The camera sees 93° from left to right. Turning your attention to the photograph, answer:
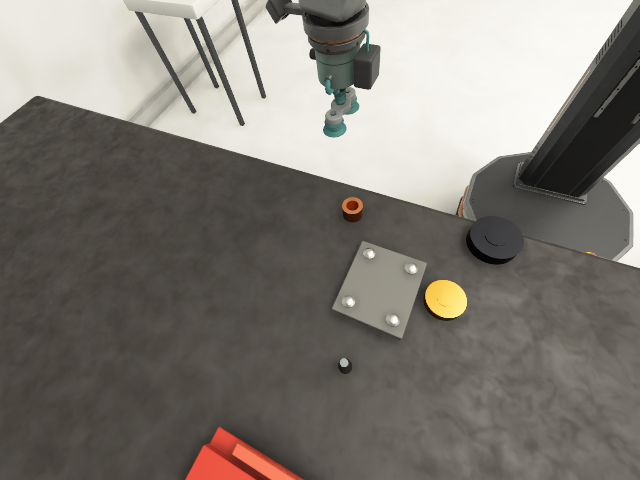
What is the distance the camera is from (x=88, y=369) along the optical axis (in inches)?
20.29

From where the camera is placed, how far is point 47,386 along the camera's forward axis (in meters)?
0.509

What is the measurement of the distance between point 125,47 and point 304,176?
188.2 cm

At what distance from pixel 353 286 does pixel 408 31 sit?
8.061 ft

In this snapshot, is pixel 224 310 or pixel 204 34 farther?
pixel 204 34

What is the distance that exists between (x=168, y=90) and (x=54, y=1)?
68.7cm

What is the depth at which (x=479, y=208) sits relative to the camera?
3.807 ft

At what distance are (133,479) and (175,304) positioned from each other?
25.6 cm

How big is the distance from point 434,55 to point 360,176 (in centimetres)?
117.3

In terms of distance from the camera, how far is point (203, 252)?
23.79 inches

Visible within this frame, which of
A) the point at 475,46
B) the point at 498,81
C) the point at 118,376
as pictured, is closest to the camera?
the point at 118,376

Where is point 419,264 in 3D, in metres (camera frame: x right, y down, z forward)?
(0.172, 0.042, 0.522)

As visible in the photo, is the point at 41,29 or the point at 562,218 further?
the point at 41,29

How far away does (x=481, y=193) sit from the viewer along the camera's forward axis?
1.192 meters

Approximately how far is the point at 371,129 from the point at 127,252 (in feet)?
5.003

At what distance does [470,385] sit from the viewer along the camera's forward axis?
44.1cm

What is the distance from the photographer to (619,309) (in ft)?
1.538

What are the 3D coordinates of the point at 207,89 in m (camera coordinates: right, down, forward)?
(-0.811, -1.085, 2.175)

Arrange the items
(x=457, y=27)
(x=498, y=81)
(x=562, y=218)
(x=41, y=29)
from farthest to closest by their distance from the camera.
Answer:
(x=457, y=27) → (x=498, y=81) → (x=41, y=29) → (x=562, y=218)

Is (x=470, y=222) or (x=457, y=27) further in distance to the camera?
(x=457, y=27)

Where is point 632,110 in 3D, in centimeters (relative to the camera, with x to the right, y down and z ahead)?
(85.2, -35.3, 82.2)

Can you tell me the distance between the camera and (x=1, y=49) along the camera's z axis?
1.340m

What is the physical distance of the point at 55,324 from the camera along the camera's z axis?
1.849 ft
